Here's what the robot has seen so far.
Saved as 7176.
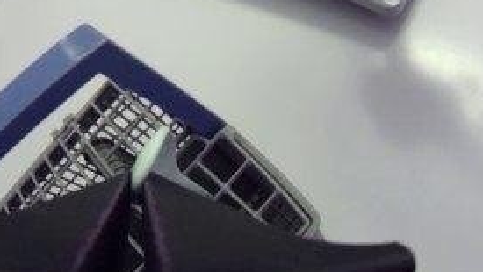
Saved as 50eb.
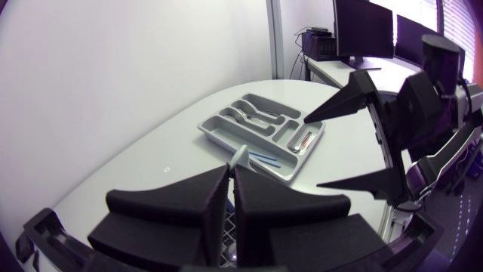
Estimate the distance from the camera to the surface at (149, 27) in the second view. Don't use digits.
fifty-six centimetres
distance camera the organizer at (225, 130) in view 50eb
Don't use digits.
sixty-two centimetres
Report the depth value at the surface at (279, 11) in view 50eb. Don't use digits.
seventy-three centimetres
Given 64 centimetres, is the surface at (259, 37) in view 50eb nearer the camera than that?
no
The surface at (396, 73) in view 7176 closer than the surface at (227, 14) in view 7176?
yes
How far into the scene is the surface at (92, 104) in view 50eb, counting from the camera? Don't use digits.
forty-eight centimetres
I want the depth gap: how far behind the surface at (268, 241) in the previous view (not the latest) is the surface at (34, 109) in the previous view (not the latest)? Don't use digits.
five centimetres
